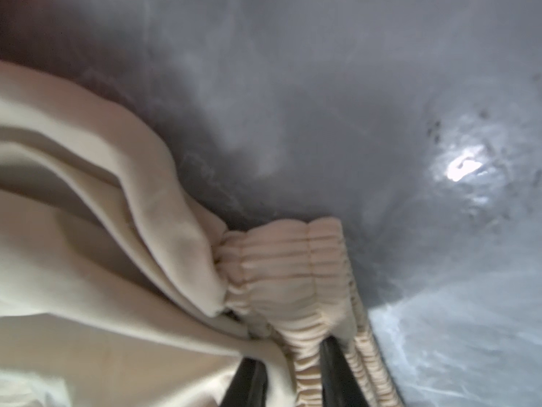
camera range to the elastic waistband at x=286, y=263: 7.2 centimeters.
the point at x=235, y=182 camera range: 7.3 centimeters.
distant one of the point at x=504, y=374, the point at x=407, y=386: The point at x=407, y=386.
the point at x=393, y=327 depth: 8.7 centimeters.
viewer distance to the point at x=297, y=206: 7.2 centimeters.
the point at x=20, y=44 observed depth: 7.0 centimeters.
